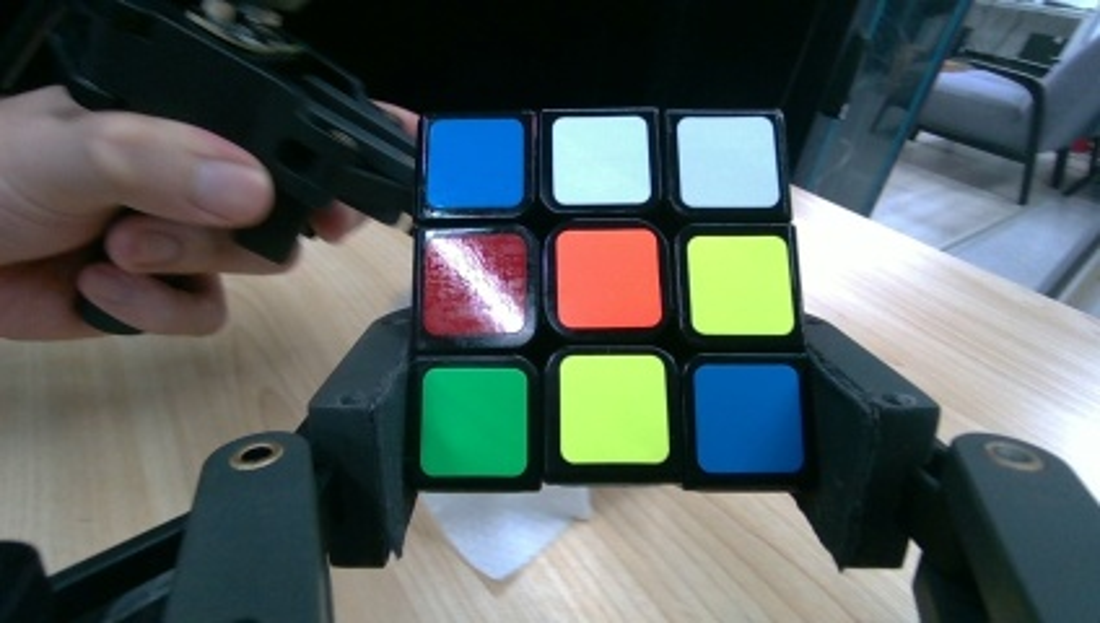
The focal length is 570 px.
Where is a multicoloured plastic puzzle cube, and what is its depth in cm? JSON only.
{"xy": [603, 292], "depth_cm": 8.7}
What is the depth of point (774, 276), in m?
0.087
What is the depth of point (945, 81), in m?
2.564
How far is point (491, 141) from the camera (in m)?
0.092
